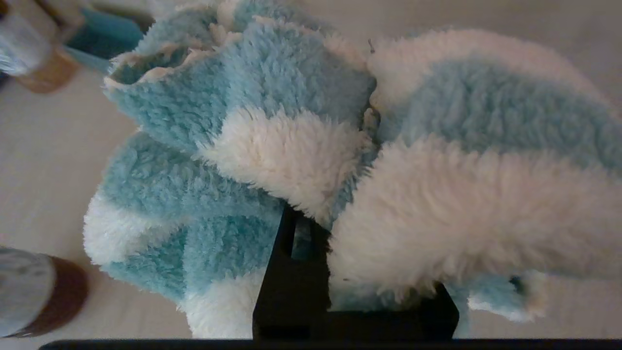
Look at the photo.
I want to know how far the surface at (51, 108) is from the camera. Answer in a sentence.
The surface at (51, 108) sits 39 cm from the camera.
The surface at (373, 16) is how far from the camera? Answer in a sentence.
The surface at (373, 16) appears at a camera distance of 33 cm.
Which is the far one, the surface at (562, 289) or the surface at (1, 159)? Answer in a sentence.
Measured from the camera, the farther of the surface at (562, 289) and the surface at (1, 159) is the surface at (1, 159).
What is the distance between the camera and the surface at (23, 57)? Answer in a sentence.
The distance from the camera to the surface at (23, 57) is 38 cm.
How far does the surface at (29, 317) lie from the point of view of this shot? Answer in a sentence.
The surface at (29, 317) sits 25 cm from the camera.
